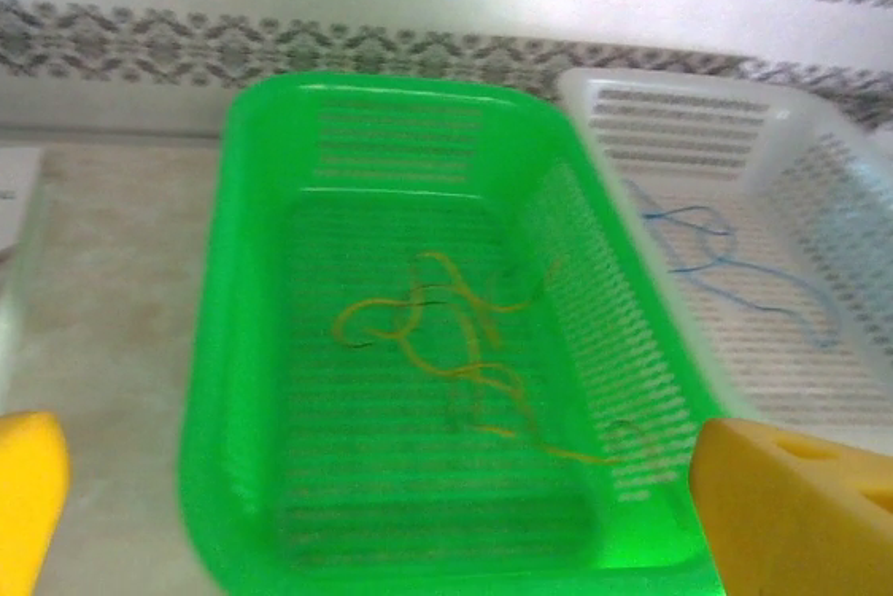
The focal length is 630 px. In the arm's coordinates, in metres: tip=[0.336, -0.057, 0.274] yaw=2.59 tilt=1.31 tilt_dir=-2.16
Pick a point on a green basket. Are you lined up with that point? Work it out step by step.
Green basket: at (344, 469)
Going straight down, the gripper lands: below the picture
Error right in the picture ~ 0.020 m
Error up in the picture ~ 0.128 m
Picture right, in the arm's axes = (cos(yaw), sin(yaw)) = (cos(2.59), sin(2.59)) = (-0.852, 0.524)
Picture up, in the arm's axes = (-sin(yaw), cos(yaw)) = (-0.524, -0.852)
Move = error right * picture right + error up * picture up = 0.020 * (-0.852, 0.524) + 0.128 * (-0.524, -0.852) = (-0.084, -0.099) m
Target = tip + move = (0.336, -0.057) + (-0.084, -0.099) = (0.252, -0.156) m
Length of the move = sqrt((-0.084)**2 + (-0.099)**2) = 0.130 m
Lined up (within 0.02 m)? 0.130 >= 0.02, so no
